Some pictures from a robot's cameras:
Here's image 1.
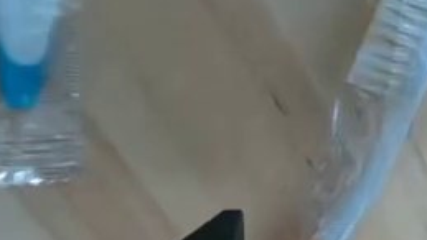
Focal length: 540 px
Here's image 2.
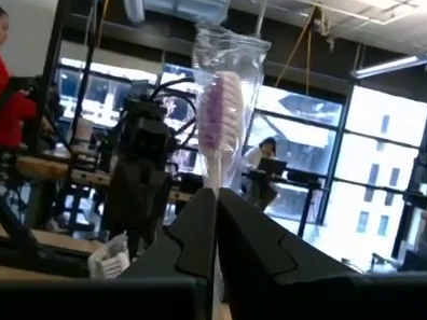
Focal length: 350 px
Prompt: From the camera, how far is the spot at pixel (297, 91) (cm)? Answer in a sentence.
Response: From the viewpoint of this photo, the spot at pixel (297, 91) is 470.3 centimetres away.

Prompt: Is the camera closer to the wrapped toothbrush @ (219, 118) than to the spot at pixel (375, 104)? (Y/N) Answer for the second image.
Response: Y

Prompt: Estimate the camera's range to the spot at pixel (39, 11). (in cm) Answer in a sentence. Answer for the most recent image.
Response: Relative to the camera, the spot at pixel (39, 11) sits at a depth of 345.4 centimetres.

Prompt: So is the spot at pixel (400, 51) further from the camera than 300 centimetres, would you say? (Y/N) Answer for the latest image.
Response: Y

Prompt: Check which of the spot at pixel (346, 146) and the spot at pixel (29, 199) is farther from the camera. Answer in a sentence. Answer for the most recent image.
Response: In terms of distance to the camera, between the spot at pixel (346, 146) and the spot at pixel (29, 199) the larger belongs to the spot at pixel (346, 146).

